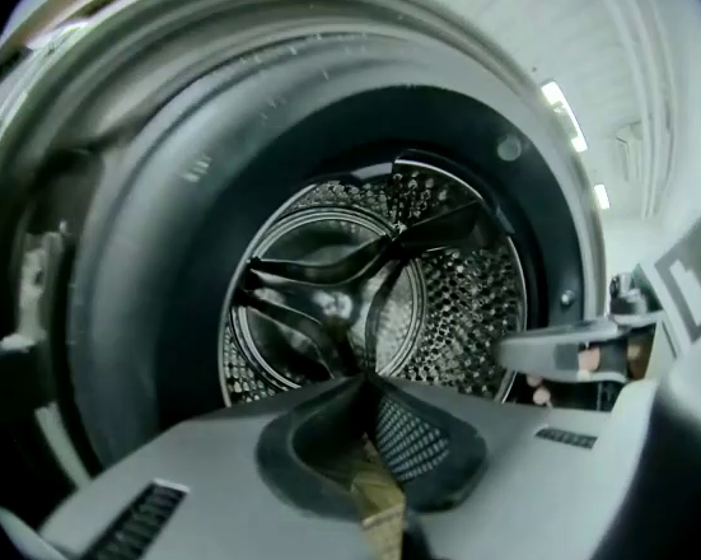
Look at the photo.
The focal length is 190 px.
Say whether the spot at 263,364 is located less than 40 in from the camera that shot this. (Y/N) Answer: Y
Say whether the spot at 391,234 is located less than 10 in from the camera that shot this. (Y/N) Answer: N
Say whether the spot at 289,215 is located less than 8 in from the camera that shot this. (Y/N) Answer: N
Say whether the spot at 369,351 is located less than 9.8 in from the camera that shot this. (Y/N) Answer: N
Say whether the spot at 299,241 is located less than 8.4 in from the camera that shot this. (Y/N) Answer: N
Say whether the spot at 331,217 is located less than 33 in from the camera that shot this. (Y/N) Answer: Y
